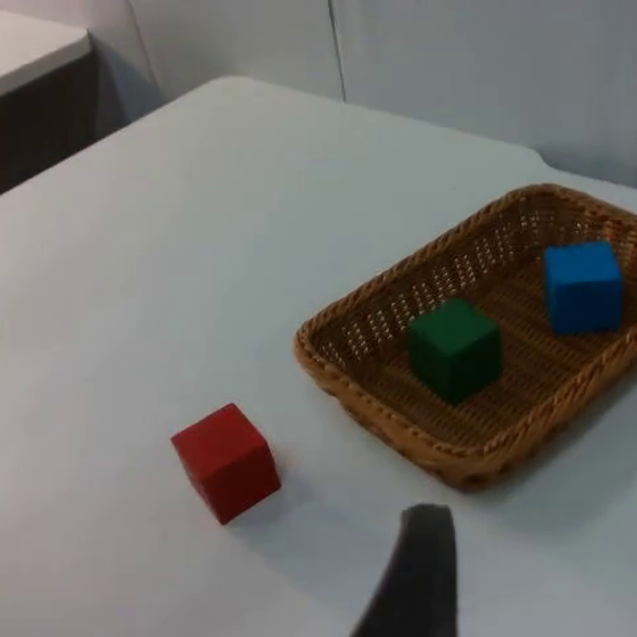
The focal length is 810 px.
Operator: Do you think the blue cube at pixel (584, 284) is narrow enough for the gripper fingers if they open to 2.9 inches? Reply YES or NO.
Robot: YES.
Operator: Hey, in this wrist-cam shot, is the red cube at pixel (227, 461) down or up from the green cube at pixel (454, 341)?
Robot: Down.
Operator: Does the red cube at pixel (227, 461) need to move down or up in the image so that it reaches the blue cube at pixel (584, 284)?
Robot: Up.
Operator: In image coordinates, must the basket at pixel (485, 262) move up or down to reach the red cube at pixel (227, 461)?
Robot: Down.
